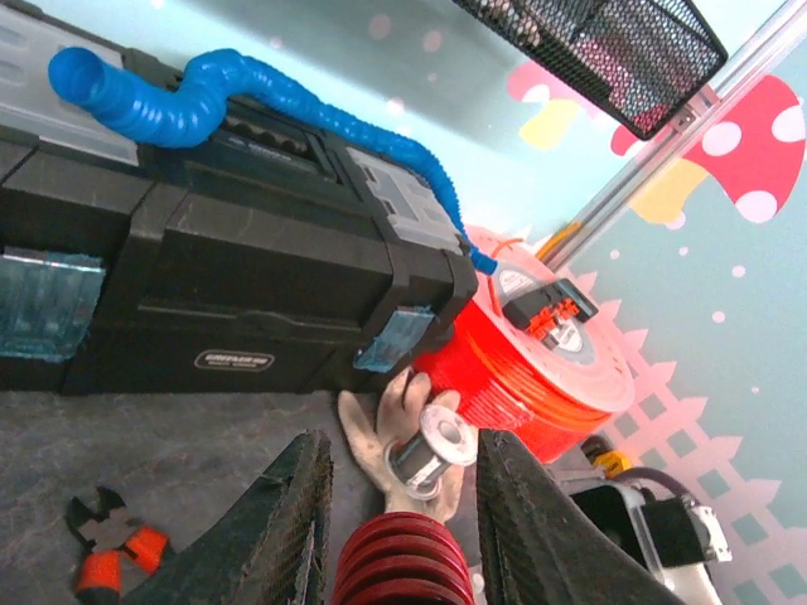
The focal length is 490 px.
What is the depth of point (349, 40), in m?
0.447
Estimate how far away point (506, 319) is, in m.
0.550
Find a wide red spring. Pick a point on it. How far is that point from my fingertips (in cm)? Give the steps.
Where the fingertips would meet: at (415, 480), depth: about 9.5 cm
Wide red spring: at (401, 557), depth: about 10.0 cm
Forward = object depth - fingertip depth = 10.0 - 9.5 = 0.5 cm
Right of the fingertips: about -0.3 cm
Down from the fingertips: about 1.8 cm
Total distance = sqrt(forward^2 + right^2 + down^2) = sqrt(0.5^2 + (-0.3)^2 + 1.8^2) = 1.9 cm
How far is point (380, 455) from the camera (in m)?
0.461
